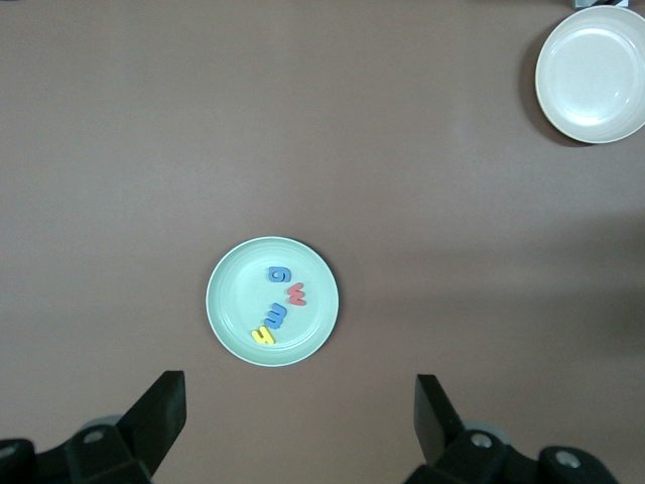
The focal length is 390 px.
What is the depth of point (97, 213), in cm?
59.5
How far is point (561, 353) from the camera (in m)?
0.635
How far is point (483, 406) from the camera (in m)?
0.637
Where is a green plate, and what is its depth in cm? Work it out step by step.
Position in the image: (236, 293)
Edge pixels: (206, 301), (339, 301)
Size in the image = 339 - 206 = 133 px
Physical size ≈ 20.0 cm
Depth = focal length × physical size / size in the image = 390 × 20.0 / 133 = 58.6 cm
